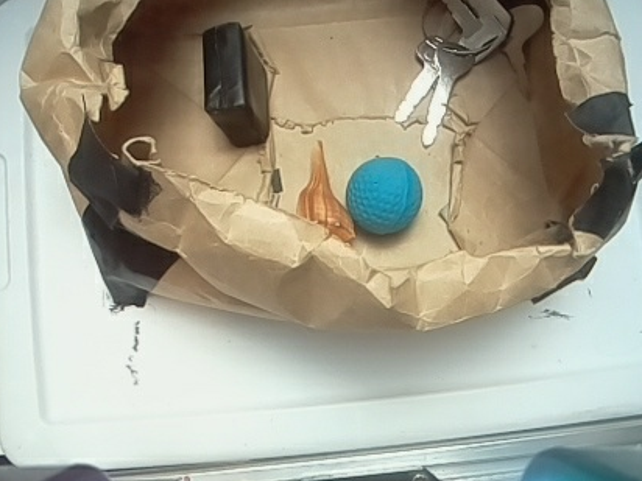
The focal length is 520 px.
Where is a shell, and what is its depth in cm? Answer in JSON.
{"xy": [324, 196], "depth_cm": 28.0}
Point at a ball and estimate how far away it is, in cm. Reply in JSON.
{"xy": [384, 196], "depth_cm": 26.9}
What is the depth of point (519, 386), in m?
0.29
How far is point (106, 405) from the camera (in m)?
0.29
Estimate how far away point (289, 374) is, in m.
0.29
